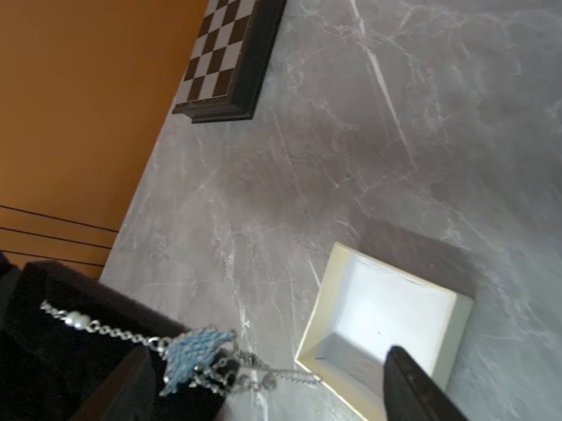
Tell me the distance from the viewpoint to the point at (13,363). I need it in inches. I'd say 4.3 inches.
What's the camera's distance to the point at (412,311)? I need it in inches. It's about 9.2 inches away.
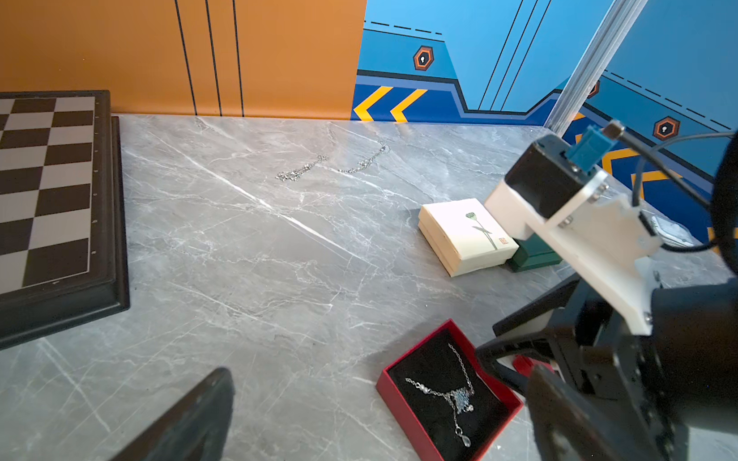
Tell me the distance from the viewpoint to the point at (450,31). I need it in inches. I'd say 22.0 inches.
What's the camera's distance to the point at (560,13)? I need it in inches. It's about 23.7 inches away.
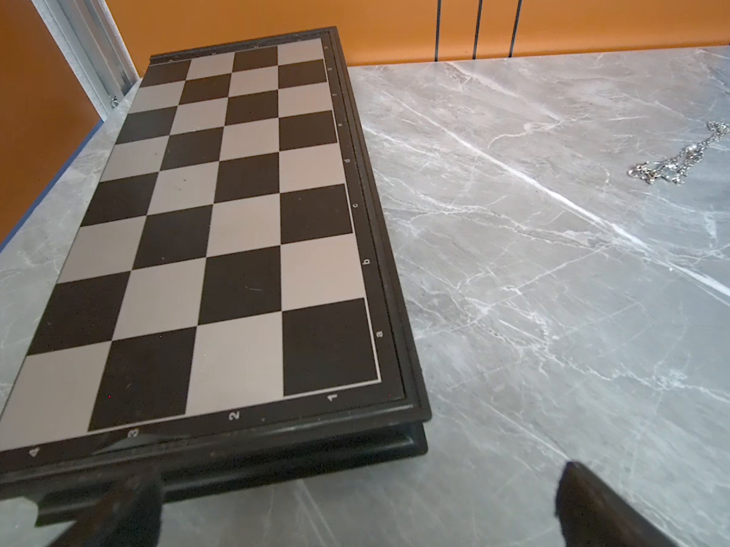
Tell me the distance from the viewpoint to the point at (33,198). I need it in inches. I'd say 13.4 inches.
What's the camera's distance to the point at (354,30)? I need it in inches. It's about 15.3 inches away.
